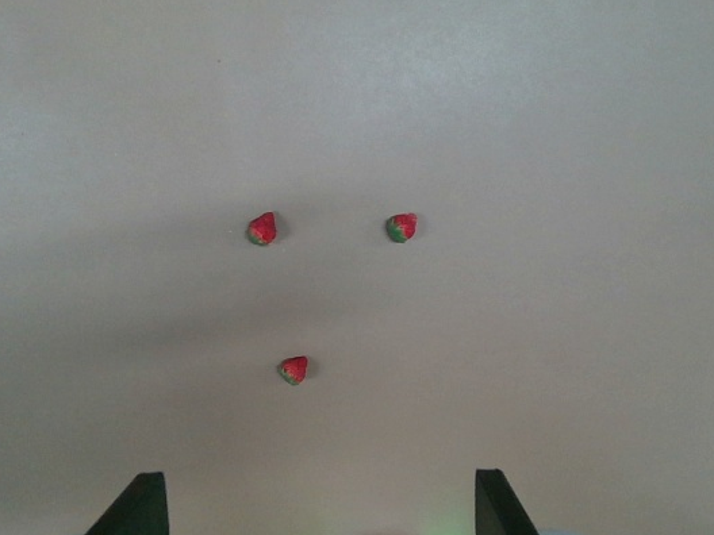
**Which of the point at [492, 527] and the point at [165, 268] is the camera farther from?**
Probably the point at [165, 268].

**Which is nearer to the camera, would you say: the point at [157, 118] or the point at [448, 428]?**
The point at [157, 118] is nearer the lens.

**I want to know how far the point at [57, 530] is from the camera.**
Roughly 72.4 cm.

**Measure the point at [492, 527] to the point at [111, 292], straight line.**
About 60.7 cm, straight-line.

